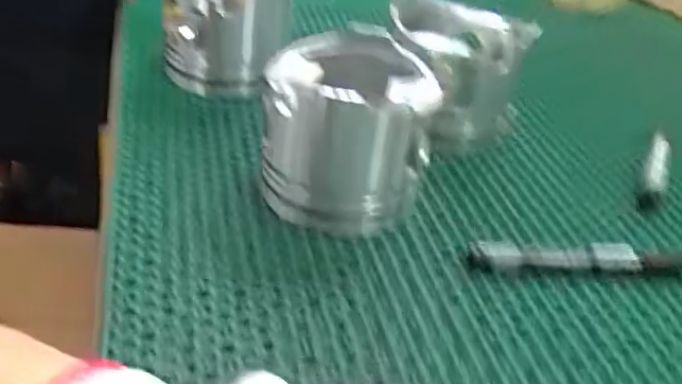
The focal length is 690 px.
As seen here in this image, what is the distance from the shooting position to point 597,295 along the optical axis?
1.390 ft

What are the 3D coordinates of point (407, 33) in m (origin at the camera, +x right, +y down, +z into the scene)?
(0.050, -0.119, 0.516)

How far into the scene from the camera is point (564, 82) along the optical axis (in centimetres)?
70.7

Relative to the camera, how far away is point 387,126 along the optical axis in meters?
0.402

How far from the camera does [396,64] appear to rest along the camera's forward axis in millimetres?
457

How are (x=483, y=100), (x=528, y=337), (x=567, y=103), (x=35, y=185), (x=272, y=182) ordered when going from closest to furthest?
(x=528, y=337)
(x=272, y=182)
(x=483, y=100)
(x=567, y=103)
(x=35, y=185)

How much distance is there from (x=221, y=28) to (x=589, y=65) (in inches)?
16.07

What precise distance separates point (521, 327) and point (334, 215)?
127 millimetres

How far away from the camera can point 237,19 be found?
51.7 centimetres

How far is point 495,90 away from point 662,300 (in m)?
0.179

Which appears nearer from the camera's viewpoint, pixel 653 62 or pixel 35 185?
pixel 653 62

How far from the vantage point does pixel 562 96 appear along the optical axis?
704 mm

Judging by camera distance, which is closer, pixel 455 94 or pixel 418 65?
pixel 418 65

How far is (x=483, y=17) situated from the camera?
56.0cm

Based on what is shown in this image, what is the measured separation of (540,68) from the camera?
2.272 ft

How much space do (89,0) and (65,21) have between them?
0.183ft

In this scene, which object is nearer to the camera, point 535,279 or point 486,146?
point 535,279

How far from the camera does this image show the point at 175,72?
561 millimetres

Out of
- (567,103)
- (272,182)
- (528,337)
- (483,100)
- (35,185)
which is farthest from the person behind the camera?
(35,185)

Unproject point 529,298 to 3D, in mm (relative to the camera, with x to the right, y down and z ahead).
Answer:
(111, 63, 419)

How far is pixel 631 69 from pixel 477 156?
0.316 metres

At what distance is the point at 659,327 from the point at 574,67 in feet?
1.223

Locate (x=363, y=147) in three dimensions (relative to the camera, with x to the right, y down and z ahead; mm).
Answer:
(15, -31, 477)
